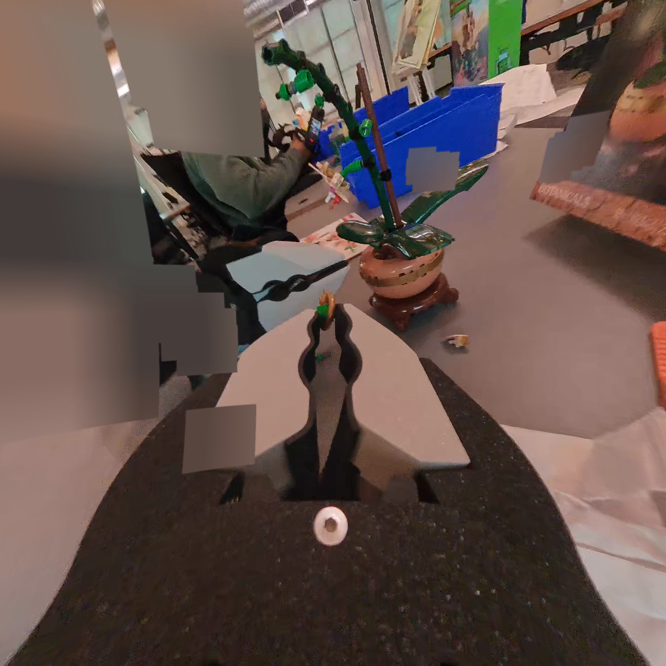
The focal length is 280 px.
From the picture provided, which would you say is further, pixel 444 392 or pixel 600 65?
pixel 600 65

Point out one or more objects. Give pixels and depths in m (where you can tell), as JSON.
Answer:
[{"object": "curved green stem", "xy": [324, 83], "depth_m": 0.164}, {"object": "green stud", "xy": [322, 309]}, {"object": "grey table", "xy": [522, 324], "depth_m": 0.235}]

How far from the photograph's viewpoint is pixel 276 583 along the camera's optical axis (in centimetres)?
4.3

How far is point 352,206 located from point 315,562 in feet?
2.311

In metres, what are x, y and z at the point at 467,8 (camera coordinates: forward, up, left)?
(0.767, 0.890, -0.370)

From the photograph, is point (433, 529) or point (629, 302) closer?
point (433, 529)

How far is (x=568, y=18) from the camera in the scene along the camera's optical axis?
5.577ft

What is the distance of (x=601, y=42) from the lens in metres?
1.804

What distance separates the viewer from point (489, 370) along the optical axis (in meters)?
0.217

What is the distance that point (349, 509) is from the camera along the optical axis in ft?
0.170

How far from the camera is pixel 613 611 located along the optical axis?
10.4 centimetres

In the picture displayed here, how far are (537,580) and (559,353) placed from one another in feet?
0.691

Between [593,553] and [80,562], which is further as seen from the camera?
[593,553]

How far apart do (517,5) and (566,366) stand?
3.421 feet

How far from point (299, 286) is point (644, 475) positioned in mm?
201

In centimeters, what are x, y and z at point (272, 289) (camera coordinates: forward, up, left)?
(21.8, 3.4, 4.8)

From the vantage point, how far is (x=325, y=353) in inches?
12.16

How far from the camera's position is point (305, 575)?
0.044 m
